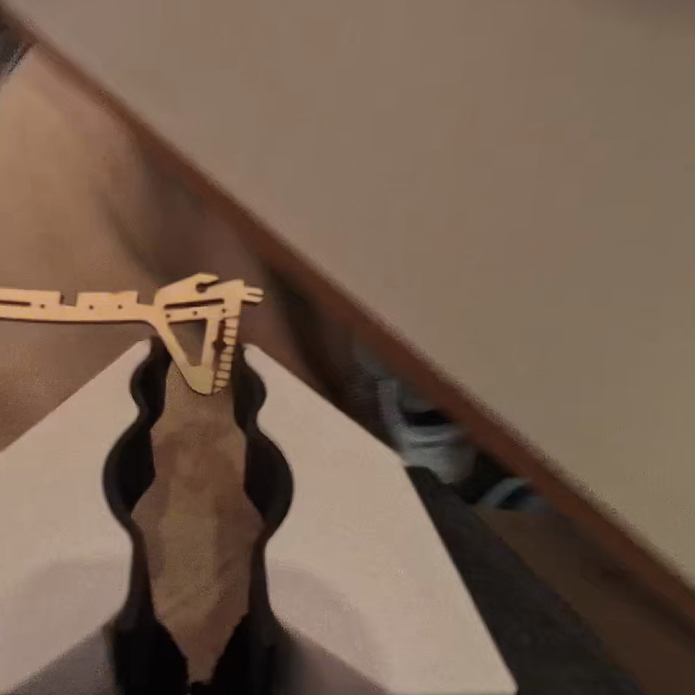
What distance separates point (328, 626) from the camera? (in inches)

about 2.7 inches

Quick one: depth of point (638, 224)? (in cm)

about 14.3 centimetres

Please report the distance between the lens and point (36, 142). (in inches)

about 8.3 inches

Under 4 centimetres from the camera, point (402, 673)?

no

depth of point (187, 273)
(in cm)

about 18.0 centimetres

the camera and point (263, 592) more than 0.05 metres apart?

yes

